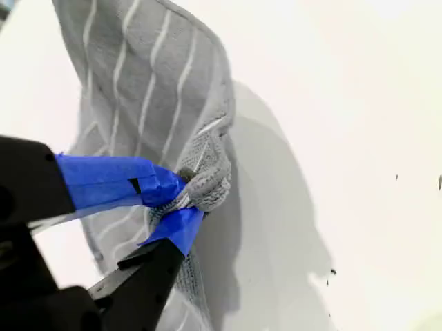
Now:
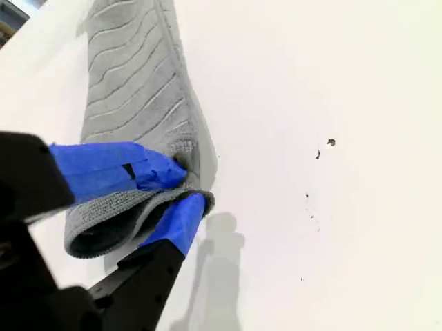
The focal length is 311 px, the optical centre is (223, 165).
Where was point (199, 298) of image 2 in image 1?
out of view
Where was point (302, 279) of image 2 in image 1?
out of view
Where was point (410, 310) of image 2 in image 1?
out of view
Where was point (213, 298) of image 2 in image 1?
out of view
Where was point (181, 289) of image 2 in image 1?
out of view
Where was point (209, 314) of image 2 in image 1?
out of view
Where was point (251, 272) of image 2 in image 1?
out of view
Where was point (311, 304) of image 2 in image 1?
out of view
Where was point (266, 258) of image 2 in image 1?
out of view
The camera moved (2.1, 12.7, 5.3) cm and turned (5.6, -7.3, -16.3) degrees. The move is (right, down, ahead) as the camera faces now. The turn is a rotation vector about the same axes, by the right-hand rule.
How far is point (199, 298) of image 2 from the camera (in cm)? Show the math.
In image 1: out of view, so can't triangulate
Depth by eye ≈ 16.0 cm
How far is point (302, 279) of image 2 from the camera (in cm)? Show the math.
In image 1: out of view, so can't triangulate
Depth by eye ≈ 13.8 cm
